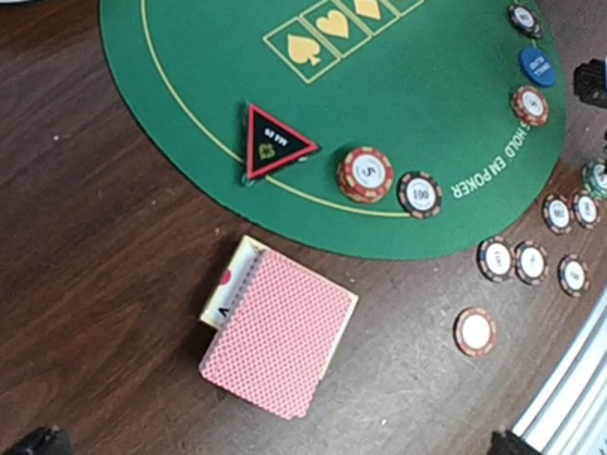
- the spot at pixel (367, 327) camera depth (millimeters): 369
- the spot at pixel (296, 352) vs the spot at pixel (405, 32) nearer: spot at pixel (296, 352)
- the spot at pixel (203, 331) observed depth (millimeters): 335
